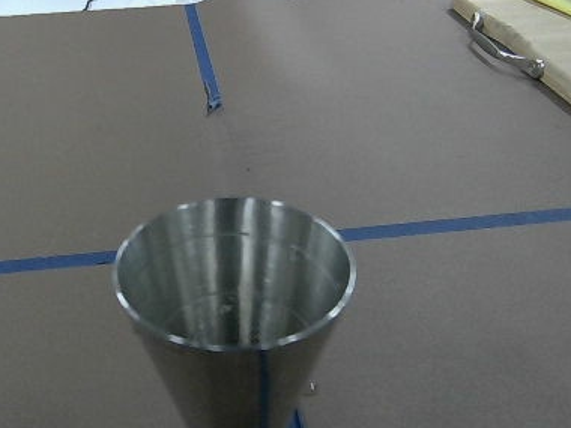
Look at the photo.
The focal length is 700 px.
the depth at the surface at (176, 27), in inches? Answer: approx. 24.1 in
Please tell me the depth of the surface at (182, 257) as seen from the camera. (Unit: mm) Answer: approx. 157 mm
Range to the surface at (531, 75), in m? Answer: approx. 0.513 m
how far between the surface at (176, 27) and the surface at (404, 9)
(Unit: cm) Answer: approx. 21.1 cm
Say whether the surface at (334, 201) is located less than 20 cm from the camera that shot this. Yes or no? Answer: no
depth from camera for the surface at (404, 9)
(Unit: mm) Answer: approx. 648 mm
